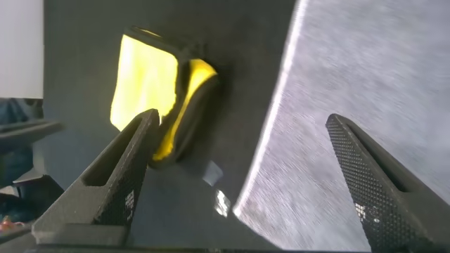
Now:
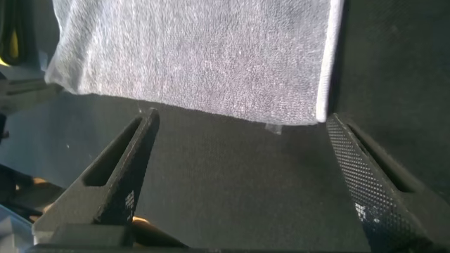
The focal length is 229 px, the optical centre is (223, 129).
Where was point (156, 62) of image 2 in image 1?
out of view
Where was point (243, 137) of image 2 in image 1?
out of view
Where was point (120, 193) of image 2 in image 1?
on the gripper
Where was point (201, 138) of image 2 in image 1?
out of view
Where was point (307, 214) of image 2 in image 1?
out of view
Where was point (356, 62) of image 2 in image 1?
out of view
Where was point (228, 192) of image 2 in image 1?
out of view
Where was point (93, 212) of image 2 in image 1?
on the gripper
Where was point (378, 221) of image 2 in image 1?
on the gripper
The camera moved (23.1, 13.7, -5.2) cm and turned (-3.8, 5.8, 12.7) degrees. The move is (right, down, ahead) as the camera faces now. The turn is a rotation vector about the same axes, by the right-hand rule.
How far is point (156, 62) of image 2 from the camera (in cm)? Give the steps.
In image 1: out of view, so can't triangulate
Depth ~ 22.3 cm
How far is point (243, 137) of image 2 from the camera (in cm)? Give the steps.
In image 1: out of view, so can't triangulate
Depth ~ 20.7 cm
